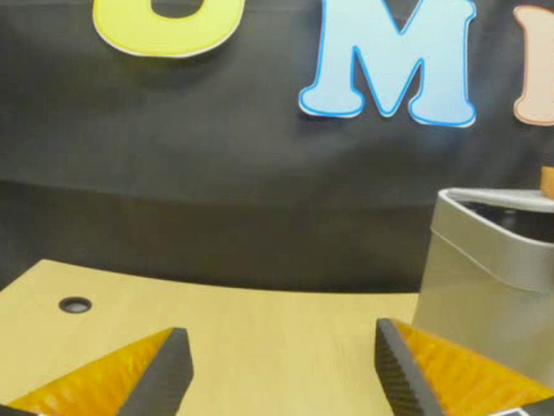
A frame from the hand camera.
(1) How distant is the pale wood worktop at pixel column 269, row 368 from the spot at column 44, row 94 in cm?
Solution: 68.3
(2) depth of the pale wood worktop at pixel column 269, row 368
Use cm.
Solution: 54.8
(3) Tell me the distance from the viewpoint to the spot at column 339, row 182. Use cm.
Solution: 75.2
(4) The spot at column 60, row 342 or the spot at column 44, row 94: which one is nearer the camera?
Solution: spot at column 60, row 342
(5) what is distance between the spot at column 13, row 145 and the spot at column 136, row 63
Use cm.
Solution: 32.3
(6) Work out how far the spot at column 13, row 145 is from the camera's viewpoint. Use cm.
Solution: 68.0
